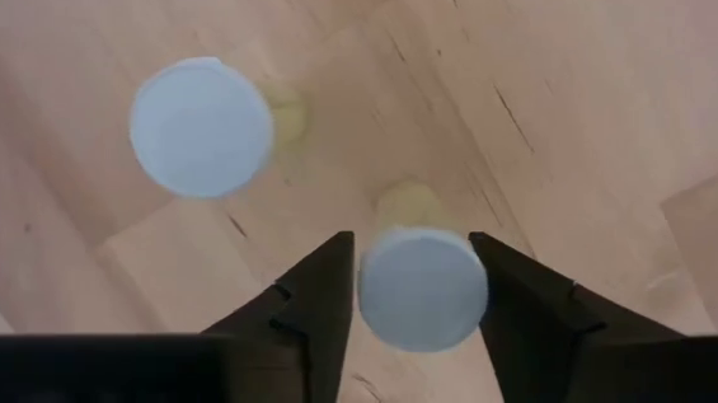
What's the actual width across the white cap near x=200, y=125? I need it in centimetres. Use a full sentence.
The physical width of the white cap near x=200, y=125 comes out to 2.6 centimetres.
